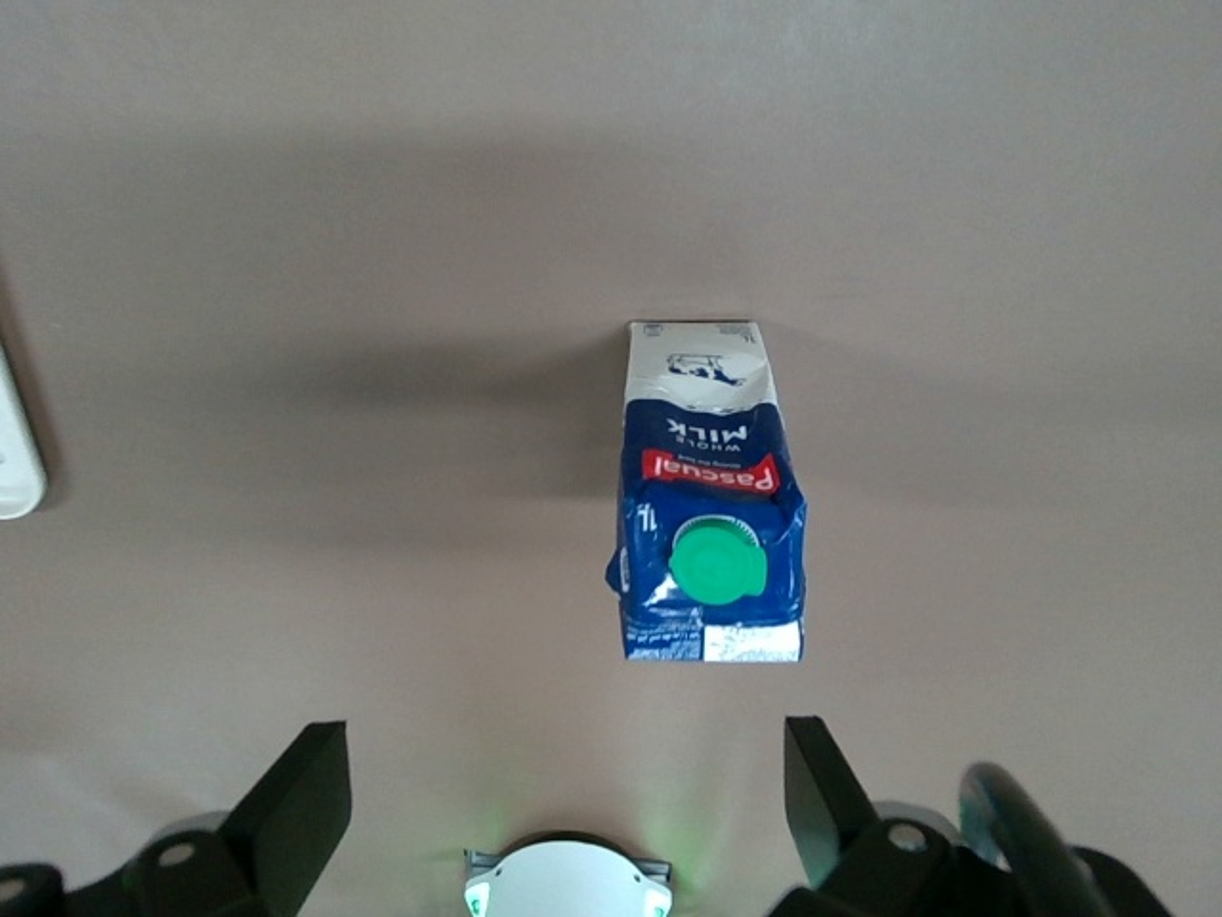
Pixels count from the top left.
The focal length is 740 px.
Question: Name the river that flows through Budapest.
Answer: The Danube flows through Budapest.

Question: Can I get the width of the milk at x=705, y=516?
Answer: 6.8 centimetres

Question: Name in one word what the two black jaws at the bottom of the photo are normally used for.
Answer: Gripping

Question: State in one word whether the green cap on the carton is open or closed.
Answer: Closed

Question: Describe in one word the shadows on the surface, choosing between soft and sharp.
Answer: Soft

